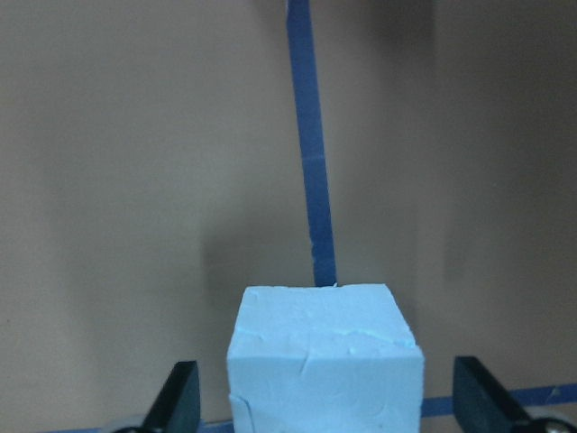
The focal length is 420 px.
Query: Where in the image can you see the block?
Result: (325, 361)
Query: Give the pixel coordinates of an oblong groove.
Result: Not in the image
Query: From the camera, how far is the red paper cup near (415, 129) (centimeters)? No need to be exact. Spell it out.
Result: No red paper cup visible
